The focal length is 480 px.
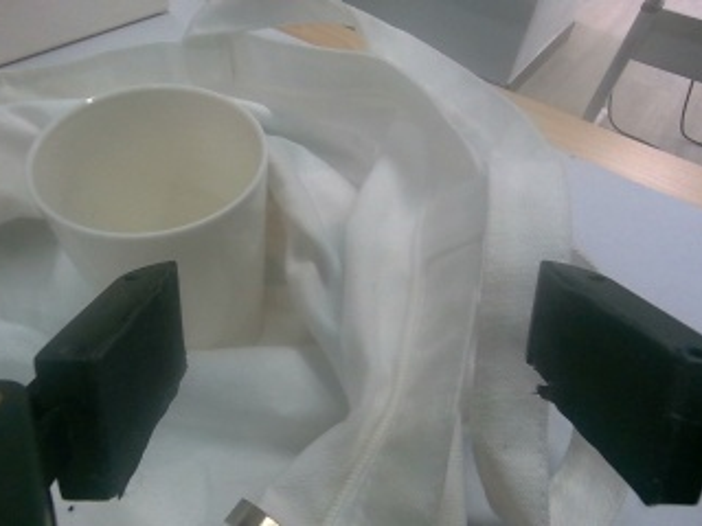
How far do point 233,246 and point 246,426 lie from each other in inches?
2.85

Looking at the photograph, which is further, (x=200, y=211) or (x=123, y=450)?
(x=200, y=211)

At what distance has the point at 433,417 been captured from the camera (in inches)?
5.08

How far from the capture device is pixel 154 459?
0.172 meters

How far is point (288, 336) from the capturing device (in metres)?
0.196

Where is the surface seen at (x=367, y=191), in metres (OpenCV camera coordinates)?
(0.006, -0.028, 0.188)

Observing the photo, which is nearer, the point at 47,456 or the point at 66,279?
the point at 47,456

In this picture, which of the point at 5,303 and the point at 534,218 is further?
the point at 5,303

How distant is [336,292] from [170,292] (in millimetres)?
93

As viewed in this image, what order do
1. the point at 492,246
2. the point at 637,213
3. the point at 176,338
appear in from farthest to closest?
the point at 637,213 → the point at 492,246 → the point at 176,338

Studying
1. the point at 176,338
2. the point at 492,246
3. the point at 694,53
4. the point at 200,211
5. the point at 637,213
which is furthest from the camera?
the point at 694,53

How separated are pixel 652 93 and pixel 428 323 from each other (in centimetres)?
211.5

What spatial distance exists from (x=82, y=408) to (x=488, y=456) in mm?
95

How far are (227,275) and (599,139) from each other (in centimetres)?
38.2

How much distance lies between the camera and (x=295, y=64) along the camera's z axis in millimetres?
219

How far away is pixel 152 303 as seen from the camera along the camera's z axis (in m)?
0.076

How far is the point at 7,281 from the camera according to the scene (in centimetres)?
21.3

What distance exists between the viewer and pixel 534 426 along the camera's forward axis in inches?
4.41

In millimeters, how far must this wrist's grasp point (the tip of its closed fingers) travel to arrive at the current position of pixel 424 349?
42

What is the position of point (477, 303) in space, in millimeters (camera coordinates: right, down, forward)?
(33, 11, 128)

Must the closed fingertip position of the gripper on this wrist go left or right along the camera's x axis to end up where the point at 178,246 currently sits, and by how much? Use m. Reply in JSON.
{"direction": "left", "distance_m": 0.044}

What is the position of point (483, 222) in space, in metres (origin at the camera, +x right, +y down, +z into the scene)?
(0.040, -0.012, 0.148)

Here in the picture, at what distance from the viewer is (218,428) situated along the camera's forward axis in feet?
0.573

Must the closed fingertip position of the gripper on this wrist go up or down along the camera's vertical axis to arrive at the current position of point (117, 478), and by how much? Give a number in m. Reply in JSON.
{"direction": "down", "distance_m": 0.024}

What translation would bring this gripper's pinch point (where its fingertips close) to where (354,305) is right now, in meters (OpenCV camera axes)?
(0.001, 0.008, 0.051)

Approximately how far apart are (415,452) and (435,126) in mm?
117

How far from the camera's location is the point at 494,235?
140 mm
